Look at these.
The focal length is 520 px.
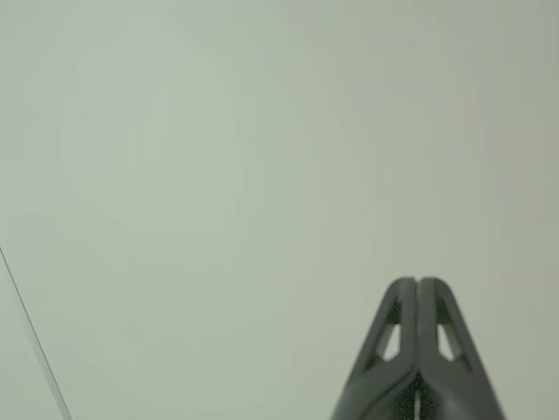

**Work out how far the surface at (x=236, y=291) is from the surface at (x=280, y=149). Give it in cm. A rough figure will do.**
roughly 25 centimeters

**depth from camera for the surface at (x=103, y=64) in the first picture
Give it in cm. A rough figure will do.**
roughly 76 centimeters

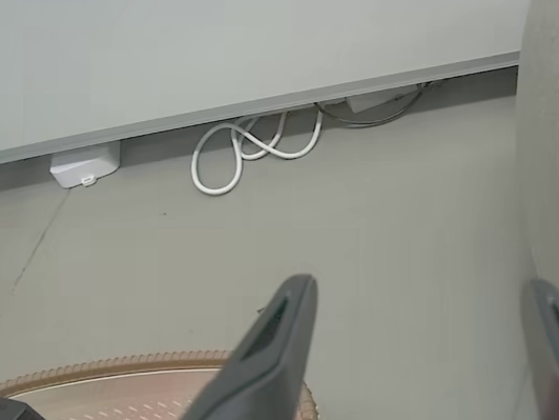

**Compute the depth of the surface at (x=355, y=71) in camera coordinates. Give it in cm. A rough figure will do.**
roughly 70 centimeters

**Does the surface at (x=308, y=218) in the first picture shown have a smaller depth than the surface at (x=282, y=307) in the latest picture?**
no

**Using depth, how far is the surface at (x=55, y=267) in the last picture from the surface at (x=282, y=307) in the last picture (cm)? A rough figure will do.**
roughly 73 centimeters

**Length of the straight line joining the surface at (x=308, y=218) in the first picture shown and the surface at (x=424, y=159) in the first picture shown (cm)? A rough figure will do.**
roughly 19 centimeters

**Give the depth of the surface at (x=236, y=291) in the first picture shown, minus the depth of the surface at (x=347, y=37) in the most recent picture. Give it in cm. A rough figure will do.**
19 centimeters

